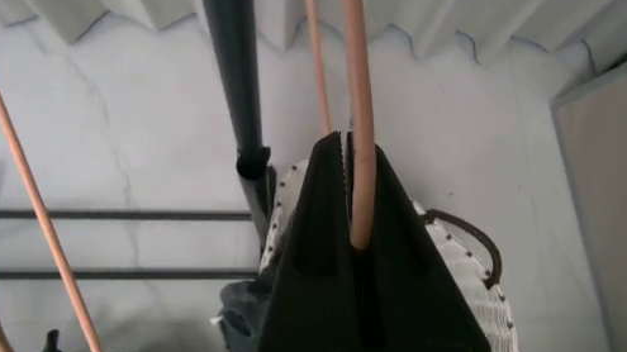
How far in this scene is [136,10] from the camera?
1059 millimetres

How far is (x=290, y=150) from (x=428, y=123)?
0.41 meters

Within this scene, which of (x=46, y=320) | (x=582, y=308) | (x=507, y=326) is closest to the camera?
(x=507, y=326)

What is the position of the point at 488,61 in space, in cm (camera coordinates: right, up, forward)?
(53.6, 35.3, 123.3)

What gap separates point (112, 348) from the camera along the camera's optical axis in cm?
94.8

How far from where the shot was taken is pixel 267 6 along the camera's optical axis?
1.01m

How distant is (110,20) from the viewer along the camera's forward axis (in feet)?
3.71

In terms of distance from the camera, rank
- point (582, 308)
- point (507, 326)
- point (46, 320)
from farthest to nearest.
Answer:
1. point (582, 308)
2. point (46, 320)
3. point (507, 326)

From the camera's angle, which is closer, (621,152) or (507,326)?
(507,326)

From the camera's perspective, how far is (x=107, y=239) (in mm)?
1000

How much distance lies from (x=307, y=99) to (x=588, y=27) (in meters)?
0.88

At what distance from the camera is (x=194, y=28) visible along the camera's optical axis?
1.15 metres

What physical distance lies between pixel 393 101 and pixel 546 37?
1.709 ft

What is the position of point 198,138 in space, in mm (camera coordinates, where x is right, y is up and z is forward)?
(-312, 101, 1087)

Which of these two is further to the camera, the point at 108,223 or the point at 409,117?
the point at 409,117

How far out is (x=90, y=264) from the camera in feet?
3.22

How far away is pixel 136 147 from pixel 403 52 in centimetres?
81.1

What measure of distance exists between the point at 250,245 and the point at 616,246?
36.74 inches

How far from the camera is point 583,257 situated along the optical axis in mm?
1118

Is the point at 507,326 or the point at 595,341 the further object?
the point at 595,341

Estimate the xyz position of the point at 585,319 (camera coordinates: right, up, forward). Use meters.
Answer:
(0.718, -0.380, 1.078)

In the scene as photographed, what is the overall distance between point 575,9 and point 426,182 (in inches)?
24.50

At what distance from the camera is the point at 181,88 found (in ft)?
3.65
